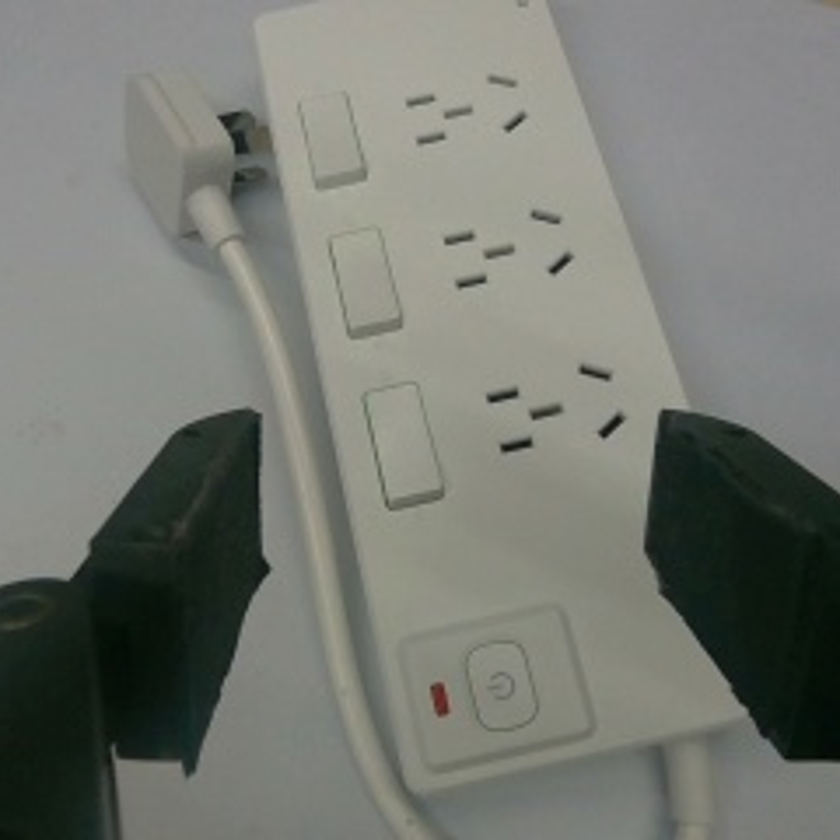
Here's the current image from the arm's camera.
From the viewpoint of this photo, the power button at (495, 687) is 16.4 centimetres away.
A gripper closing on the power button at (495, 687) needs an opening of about 1.2 centimetres.
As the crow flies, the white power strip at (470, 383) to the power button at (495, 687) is 7.0 centimetres.
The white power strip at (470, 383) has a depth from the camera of 18.5 centimetres.
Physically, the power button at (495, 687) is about 1.7 centimetres in length.
